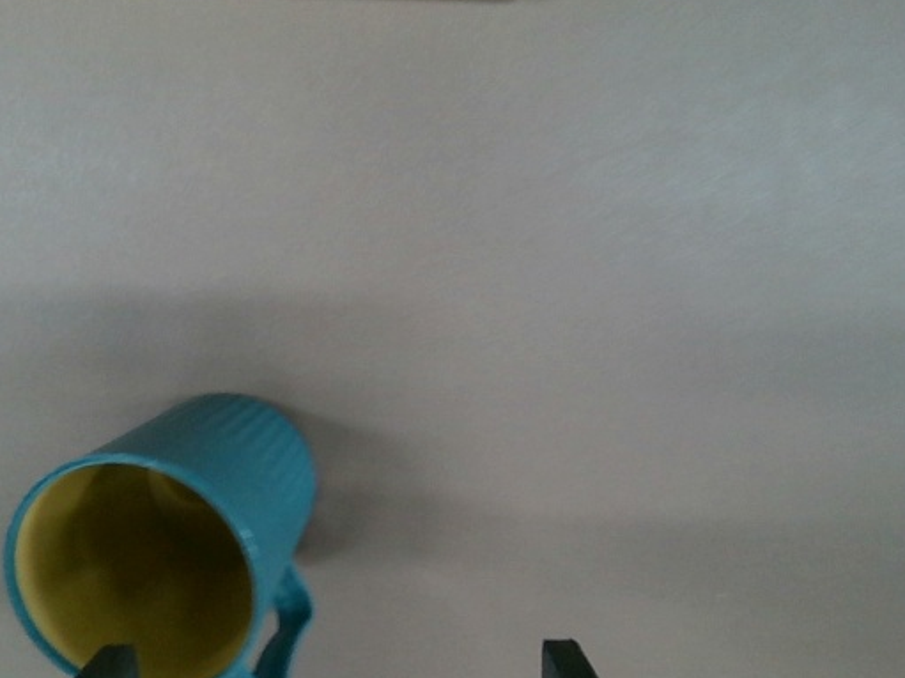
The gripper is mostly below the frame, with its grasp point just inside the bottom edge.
How far ahead of the fingertips is the cup at 160,546, measured along the gripper's pointing direction? No need to be exact. Looks like 11 cm.
Tell me whether the cup at 160,546 is left or right of the end effector. Left, judging by the image.
